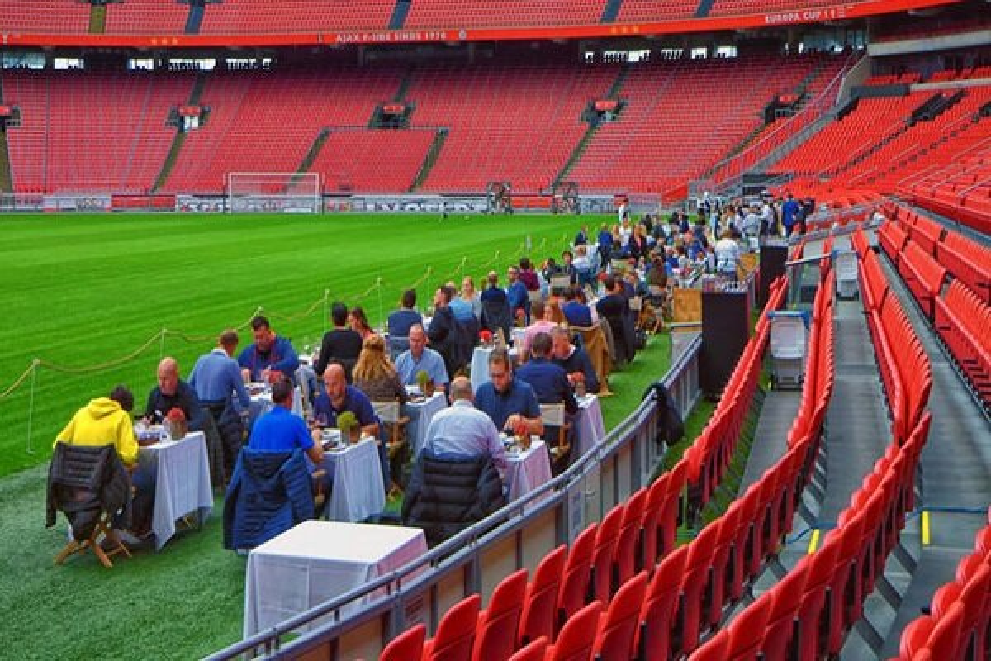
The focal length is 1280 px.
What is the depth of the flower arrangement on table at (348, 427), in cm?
1007.8
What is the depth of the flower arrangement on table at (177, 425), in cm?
1010.9
